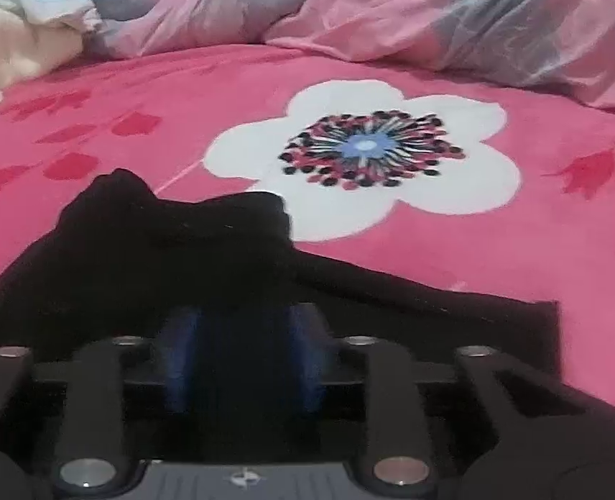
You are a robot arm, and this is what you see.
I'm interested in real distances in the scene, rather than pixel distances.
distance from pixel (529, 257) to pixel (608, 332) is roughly 6.6 centimeters
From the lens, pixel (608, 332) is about 21.3 centimeters away.
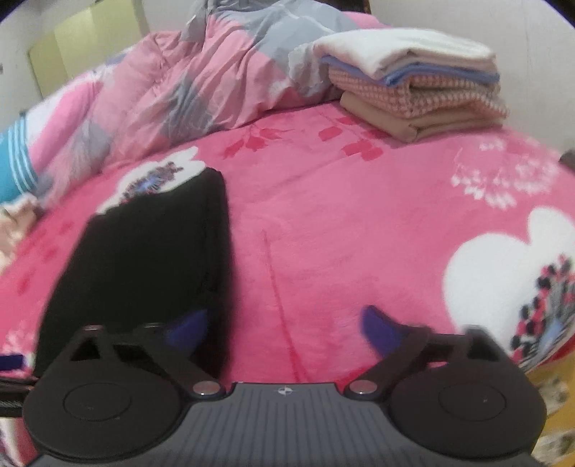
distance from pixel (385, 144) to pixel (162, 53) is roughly 68.6 centimeters
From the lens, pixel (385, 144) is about 32.1 centimeters away.
